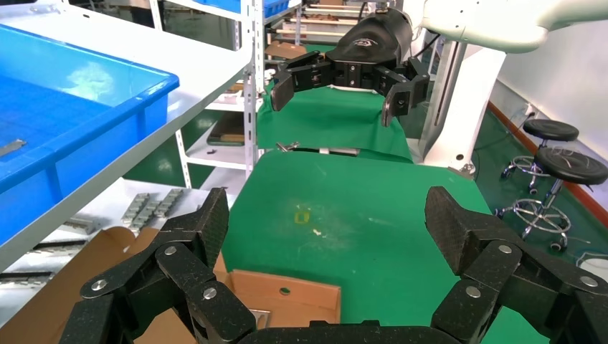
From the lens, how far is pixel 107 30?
71.1 centimetres

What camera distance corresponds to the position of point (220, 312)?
0.08 meters

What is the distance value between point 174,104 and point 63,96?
0.15 metres

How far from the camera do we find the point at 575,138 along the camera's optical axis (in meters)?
2.10

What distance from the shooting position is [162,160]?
7.427 feet

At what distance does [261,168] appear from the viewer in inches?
33.48

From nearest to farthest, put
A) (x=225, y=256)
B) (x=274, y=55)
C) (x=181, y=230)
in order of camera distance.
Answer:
(x=181, y=230) < (x=225, y=256) < (x=274, y=55)

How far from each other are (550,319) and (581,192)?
2809mm

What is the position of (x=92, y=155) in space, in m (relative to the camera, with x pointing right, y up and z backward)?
(-0.208, 0.020, -0.304)

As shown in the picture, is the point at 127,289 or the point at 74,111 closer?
the point at 127,289

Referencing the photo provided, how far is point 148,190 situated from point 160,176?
4.165ft

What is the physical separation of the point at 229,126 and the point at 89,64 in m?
1.64

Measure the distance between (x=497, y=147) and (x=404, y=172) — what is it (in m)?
2.49

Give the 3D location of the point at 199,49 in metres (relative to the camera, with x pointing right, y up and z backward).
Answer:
(-0.239, 0.289, -0.707)

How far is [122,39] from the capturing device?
0.69 meters

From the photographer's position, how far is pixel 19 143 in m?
0.34

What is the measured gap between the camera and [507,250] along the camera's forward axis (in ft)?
0.34

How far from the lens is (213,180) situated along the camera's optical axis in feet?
7.24

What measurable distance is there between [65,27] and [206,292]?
876 millimetres

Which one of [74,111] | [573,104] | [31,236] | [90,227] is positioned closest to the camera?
[31,236]

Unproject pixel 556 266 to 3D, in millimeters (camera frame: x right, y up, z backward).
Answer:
(80, -29, -99)

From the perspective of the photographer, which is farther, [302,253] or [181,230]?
[302,253]

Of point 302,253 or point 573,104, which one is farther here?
point 573,104
